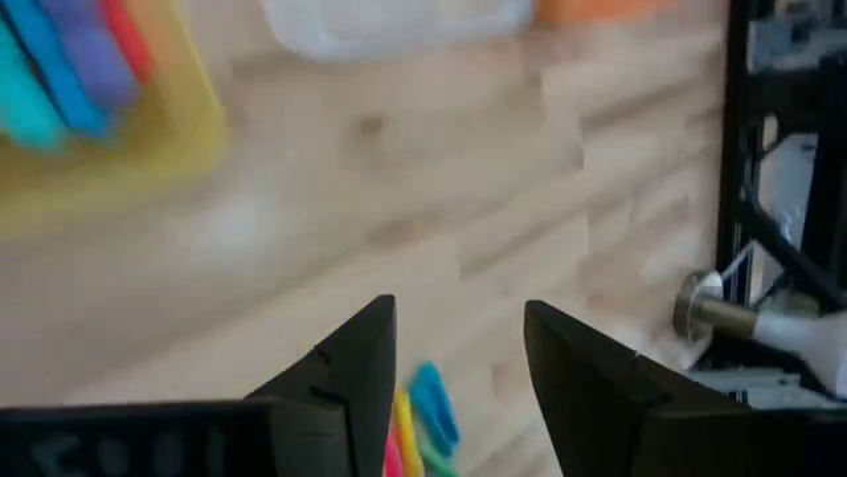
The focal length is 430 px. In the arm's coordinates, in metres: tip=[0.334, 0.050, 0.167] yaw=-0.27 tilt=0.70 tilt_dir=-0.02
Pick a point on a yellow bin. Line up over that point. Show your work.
Yellow bin: pixel (62, 187)
Going straight down, the gripper lands at: (262, 235)
Gap right in the image ~ -0.080 m
Gap up in the image ~ 0.030 m
Image right, in the arm's axes = (cos(yaw), sin(yaw)) = (cos(-0.27), sin(-0.27)) = (0.964, -0.267)
Image up, in the arm's axes = (-sin(yaw), cos(yaw)) = (0.267, 0.964)
Move = gap right * image right + gap up * image up = -0.080 * (0.964, -0.267) + 0.030 * (0.267, 0.964) = (-0.069, 0.050) m
Target = tip + move = (0.334, 0.050) + (-0.069, 0.050) = (0.265, 0.100) m
Length of the move = sqrt((-0.069)**2 + 0.050**2) = 0.085 m
Already lined up (within 0.02 m)? 0.085 >= 0.02, so no
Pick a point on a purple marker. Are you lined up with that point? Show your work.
Purple marker: pixel (93, 51)
Going straight down, the gripper lands at: (262, 235)
Gap right in the image ~ -0.064 m
Gap up in the image ~ 0.078 m
Image right, in the arm's axes = (cos(yaw), sin(yaw)) = (cos(-0.27), sin(-0.27)) = (0.964, -0.267)
Image up, in the arm's axes = (-sin(yaw), cos(yaw)) = (0.267, 0.964)
Move = gap right * image right + gap up * image up = -0.064 * (0.964, -0.267) + 0.078 * (0.267, 0.964) = (-0.041, 0.092) m
Target = tip + move = (0.334, 0.050) + (-0.041, 0.092) = (0.293, 0.142) m
Length of the move = sqrt((-0.041)**2 + 0.092**2) = 0.101 m
Lined up (within 0.02 m)? 0.101 >= 0.02, so no
